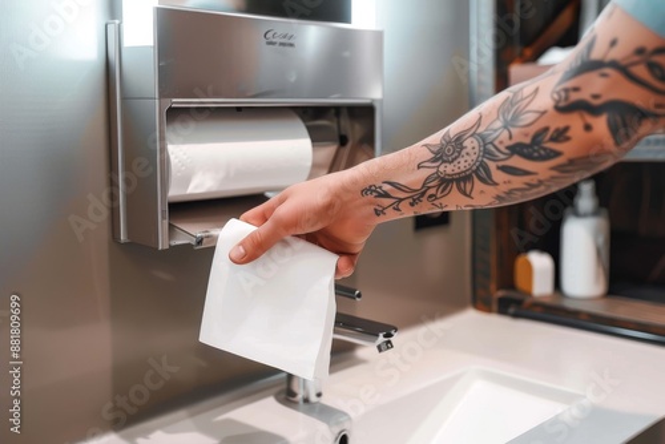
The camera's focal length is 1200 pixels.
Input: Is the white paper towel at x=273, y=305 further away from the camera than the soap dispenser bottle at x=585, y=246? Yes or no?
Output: No.
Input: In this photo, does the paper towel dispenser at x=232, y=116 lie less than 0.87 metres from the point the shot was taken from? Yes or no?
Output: No.
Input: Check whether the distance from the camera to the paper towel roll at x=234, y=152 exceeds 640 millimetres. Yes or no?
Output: Yes.
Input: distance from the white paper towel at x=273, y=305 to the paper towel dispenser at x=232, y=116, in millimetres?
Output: approx 246 millimetres
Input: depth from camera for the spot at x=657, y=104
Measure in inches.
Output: That's 45.4 inches.
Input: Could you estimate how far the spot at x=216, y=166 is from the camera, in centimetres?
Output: That's 138.2 centimetres.
